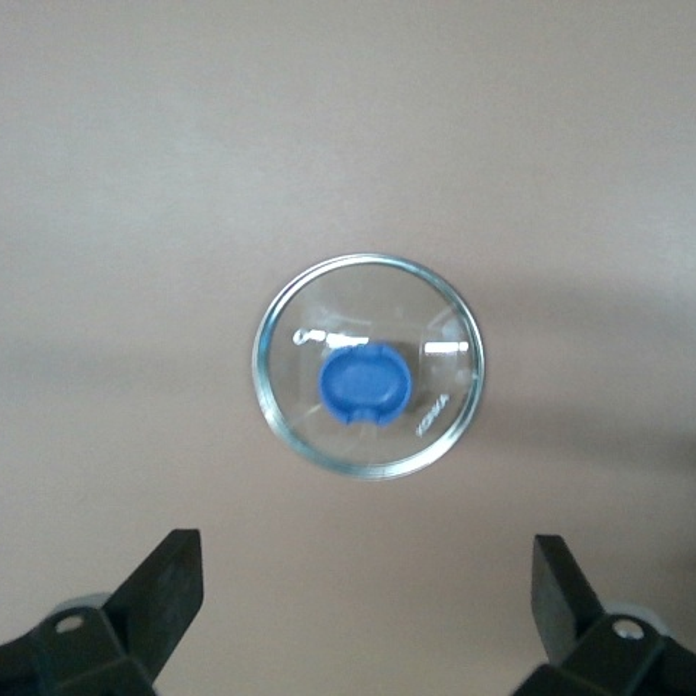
Is the gripper going to be short of the blue knob at column 364, row 380 even after moving 9.4 cm in the direction it points?
Options: Yes | No
Yes

Lining up with the blue knob at column 364, row 380 — what's the left/right and up/down move for the gripper?
Options: left by 1.5 cm and up by 2.7 cm | left by 1.5 cm and down by 2.7 cm
left by 1.5 cm and up by 2.7 cm

Is the lid at column 367, row 348 located at the right of the gripper, in this picture?
Options: Yes | No
No

Advance the TCP 30 cm along its approach direction: would it remain short of the lid at column 367, row 348?
Options: Yes | No
No

In the wrist camera's image, what's the vertical gap between the lid at column 367, row 348 and the gripper's pointing direction?
Options: down by 4.8 cm | up by 4.8 cm
up by 4.8 cm

